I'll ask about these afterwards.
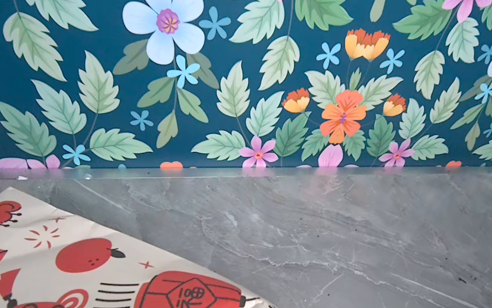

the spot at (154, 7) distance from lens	0.405 meters
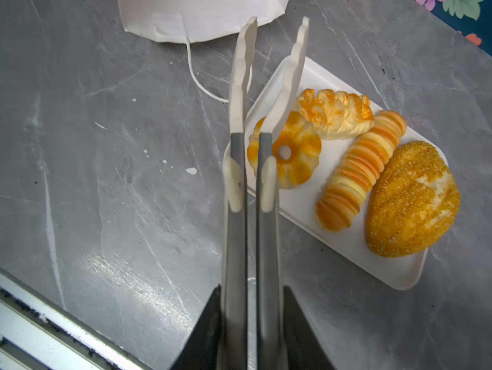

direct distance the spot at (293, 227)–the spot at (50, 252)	0.284 meters
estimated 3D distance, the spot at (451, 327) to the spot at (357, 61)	0.401 meters
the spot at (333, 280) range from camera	0.274 meters
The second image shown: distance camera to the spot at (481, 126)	0.361 meters
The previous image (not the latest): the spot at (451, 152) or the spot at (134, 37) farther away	the spot at (451, 152)
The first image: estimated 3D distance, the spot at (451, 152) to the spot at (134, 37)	0.538 meters
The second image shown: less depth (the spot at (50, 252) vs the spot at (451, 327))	the spot at (50, 252)
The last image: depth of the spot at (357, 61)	0.348 meters
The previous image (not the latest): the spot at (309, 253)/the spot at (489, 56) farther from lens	the spot at (489, 56)
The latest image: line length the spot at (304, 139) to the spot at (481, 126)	0.390 meters
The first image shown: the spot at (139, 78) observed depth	0.445 meters
